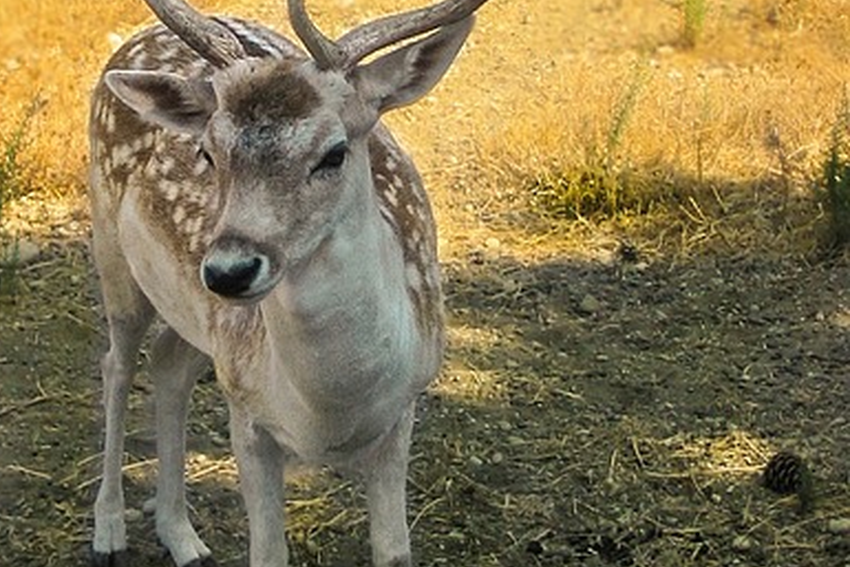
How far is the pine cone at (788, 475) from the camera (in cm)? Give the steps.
Edge pixels: (763, 470), (814, 493)
Actual size: about 16.0 cm
Size in pixels = sqrt((814 - 763)^2 + (493 - 470)^2) = 56 px
Focal length: about 1980 px
Distance from the camera = focal length * actual size / size in pixels = 1980 * 16.0 / 56 = 565.7 cm
